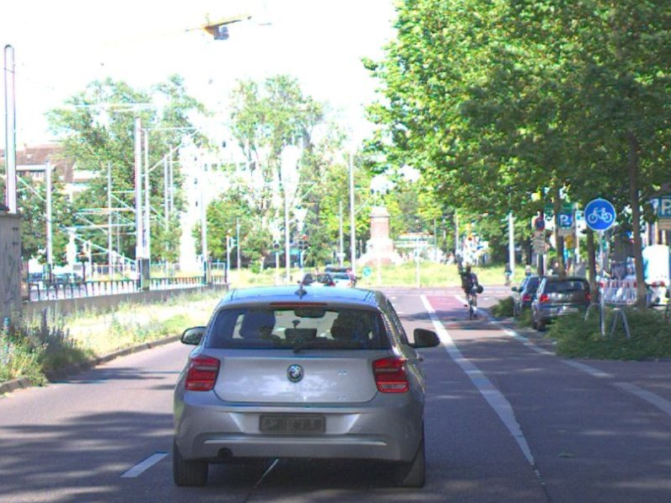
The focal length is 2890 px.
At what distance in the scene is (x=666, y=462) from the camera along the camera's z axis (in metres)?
22.5

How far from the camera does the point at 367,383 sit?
1910cm

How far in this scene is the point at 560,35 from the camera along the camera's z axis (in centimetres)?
5750

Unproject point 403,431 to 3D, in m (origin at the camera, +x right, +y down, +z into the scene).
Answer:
(0.45, 1.18, 19.06)

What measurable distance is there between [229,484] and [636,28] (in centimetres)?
3505

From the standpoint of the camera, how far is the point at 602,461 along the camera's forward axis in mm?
22772

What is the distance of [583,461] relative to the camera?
75.0 feet

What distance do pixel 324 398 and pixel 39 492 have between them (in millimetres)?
2035

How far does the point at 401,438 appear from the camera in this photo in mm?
19173

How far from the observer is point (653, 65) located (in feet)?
182

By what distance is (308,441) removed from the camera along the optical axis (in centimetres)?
1900

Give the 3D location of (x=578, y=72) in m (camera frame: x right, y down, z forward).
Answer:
(4.64, -3.39, 55.18)

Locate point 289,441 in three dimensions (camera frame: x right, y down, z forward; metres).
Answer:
(-0.30, 1.25, 19.00)

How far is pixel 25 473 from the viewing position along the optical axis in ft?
68.7
